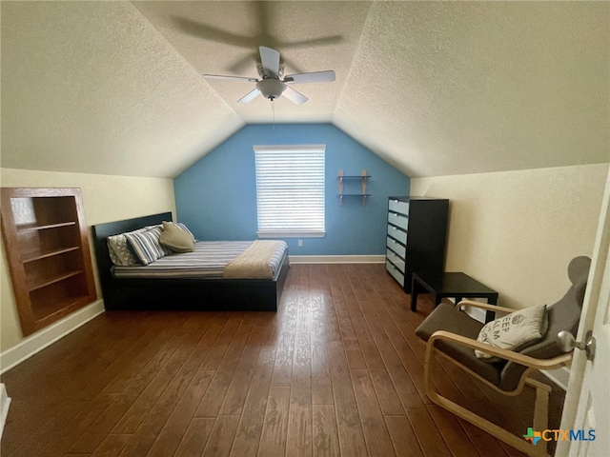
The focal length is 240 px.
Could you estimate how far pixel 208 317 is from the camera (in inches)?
107

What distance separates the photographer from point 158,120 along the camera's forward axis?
2.52m

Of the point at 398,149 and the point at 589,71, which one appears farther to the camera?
the point at 398,149

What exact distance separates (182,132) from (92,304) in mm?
2213

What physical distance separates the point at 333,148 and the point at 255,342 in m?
3.26

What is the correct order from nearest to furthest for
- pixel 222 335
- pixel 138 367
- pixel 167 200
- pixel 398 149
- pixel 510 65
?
pixel 510 65
pixel 138 367
pixel 222 335
pixel 398 149
pixel 167 200

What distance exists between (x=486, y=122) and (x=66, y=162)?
3.56m

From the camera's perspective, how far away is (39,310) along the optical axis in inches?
90.8

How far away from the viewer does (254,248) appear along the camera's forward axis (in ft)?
11.5

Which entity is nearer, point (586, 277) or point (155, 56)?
point (586, 277)

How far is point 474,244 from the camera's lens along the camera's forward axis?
2.61 m

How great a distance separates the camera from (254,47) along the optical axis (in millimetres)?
1861

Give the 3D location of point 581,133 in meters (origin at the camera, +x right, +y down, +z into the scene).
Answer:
(1.53, -0.52, 1.35)

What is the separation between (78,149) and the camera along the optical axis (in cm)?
221

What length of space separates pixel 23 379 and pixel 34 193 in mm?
1465

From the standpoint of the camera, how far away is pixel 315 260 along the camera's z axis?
4.49 meters

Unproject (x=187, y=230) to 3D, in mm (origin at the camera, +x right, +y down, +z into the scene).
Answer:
(-1843, 37, 3826)

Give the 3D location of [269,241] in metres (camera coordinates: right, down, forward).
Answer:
(-0.57, 0.21, 3.93)

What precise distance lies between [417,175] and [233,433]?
3912mm

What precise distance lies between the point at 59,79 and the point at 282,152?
296cm

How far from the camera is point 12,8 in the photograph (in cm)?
118

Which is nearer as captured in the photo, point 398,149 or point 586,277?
point 586,277

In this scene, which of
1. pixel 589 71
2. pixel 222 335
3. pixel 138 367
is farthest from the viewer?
pixel 222 335
